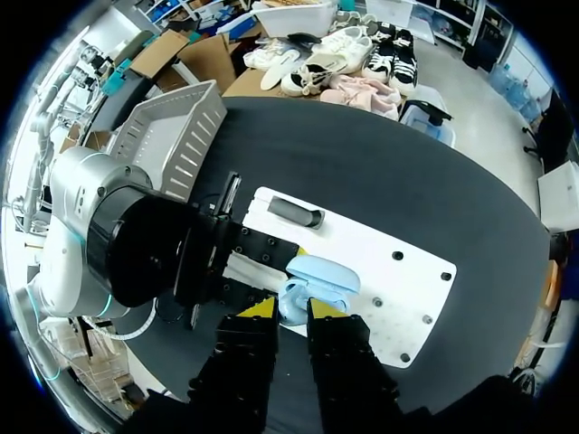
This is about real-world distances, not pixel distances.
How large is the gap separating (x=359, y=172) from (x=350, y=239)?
0.091 meters

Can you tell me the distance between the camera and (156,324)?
0.282 m

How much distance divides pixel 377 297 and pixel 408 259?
5.9 centimetres

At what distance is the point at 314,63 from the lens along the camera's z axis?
0.430 meters

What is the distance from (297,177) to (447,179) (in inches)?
8.88

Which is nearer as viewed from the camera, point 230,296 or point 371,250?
point 230,296

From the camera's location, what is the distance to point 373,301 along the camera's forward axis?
20.3 cm

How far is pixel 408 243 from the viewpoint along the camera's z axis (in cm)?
20.4

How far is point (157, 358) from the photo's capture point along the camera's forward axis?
0.274m

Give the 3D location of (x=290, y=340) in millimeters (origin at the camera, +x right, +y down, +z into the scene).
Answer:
(-4, 155, 227)

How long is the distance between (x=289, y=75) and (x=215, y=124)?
402 mm

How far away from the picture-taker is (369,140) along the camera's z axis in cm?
23.9

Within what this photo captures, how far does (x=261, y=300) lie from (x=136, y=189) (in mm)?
116

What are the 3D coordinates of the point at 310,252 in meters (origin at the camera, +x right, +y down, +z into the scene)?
(0.021, 0.031, 0.229)

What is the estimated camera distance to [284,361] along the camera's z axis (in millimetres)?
225

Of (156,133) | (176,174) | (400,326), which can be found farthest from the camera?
(156,133)

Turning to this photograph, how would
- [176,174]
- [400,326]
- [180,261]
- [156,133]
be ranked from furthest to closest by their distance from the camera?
[156,133] > [176,174] > [400,326] > [180,261]

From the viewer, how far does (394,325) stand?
19.2cm

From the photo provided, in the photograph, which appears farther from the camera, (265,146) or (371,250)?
(265,146)

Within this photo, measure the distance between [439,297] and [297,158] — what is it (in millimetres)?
275

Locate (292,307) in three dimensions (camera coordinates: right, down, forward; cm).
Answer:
(0.0, 4.6, 10.1)

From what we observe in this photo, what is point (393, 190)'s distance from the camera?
0.223 meters
